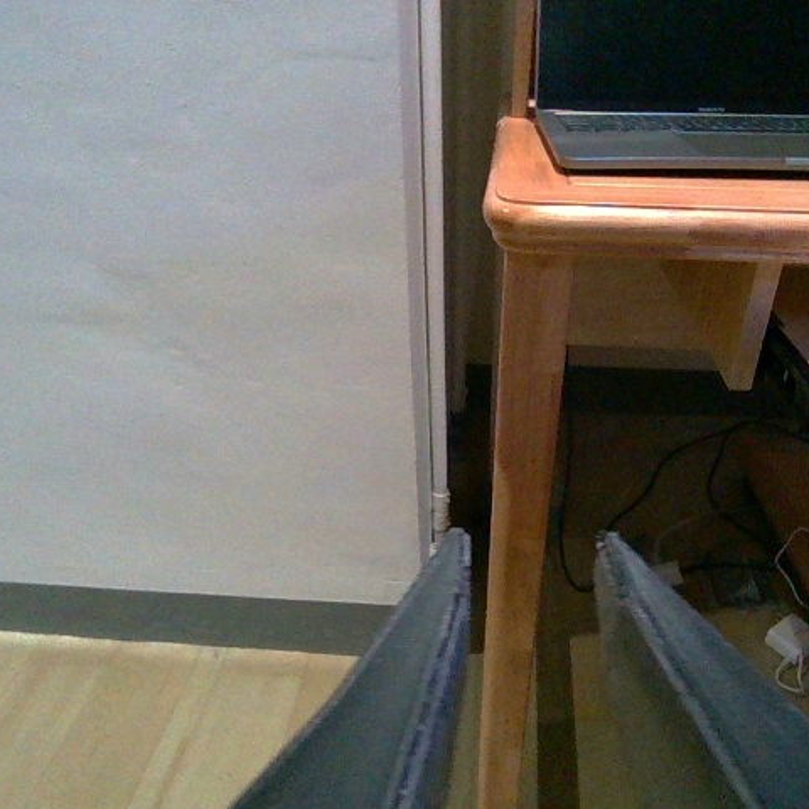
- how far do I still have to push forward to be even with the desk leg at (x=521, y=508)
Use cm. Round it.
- around 28 centimeters
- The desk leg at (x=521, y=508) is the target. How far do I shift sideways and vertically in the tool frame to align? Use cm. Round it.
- right: 3 centimeters and down: 21 centimeters
